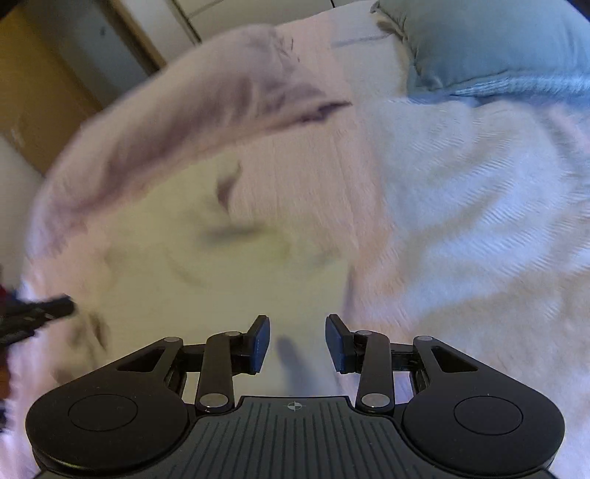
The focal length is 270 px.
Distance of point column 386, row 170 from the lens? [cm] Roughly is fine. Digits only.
22

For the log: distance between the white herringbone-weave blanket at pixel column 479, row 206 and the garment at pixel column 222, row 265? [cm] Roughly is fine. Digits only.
22

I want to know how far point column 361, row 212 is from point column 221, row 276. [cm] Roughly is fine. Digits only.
13

